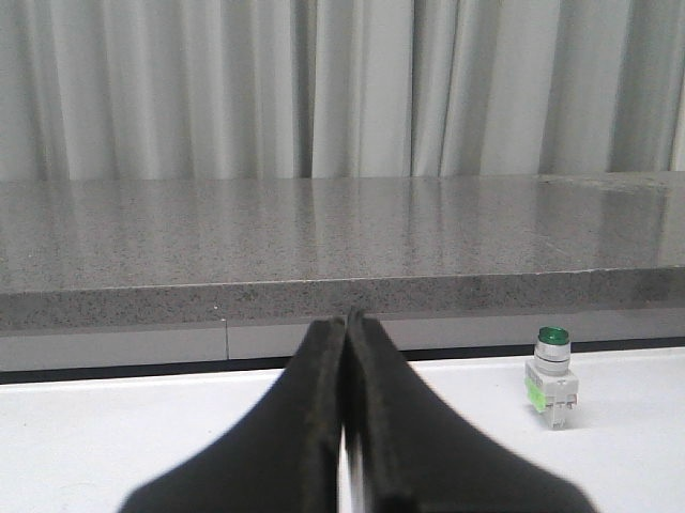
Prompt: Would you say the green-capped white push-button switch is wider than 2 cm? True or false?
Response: true

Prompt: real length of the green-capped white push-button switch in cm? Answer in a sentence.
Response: I'd put the green-capped white push-button switch at 8.5 cm.

